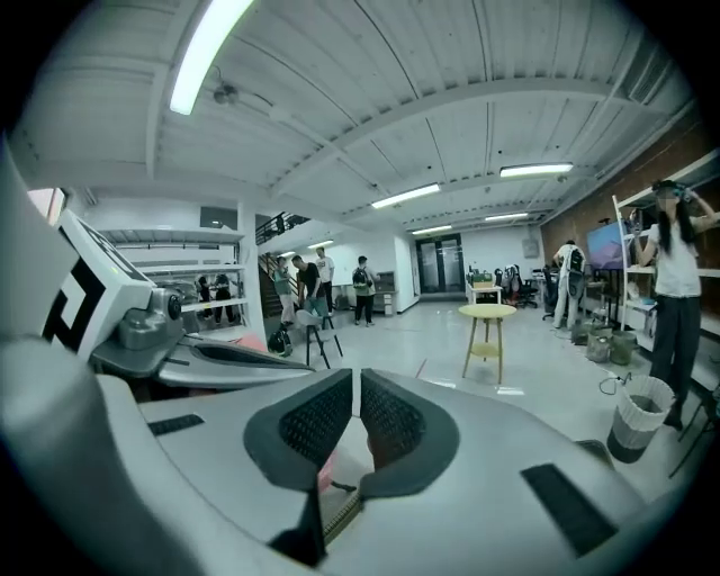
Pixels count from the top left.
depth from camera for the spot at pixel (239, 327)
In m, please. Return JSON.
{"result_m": 2.23}
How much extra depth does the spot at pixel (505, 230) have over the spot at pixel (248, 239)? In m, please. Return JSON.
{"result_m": 2.06}
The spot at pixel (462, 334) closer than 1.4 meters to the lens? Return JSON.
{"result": false}
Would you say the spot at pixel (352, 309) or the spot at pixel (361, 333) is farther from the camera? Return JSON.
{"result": "spot at pixel (352, 309)"}
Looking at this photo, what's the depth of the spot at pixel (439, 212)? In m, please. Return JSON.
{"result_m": 4.45}
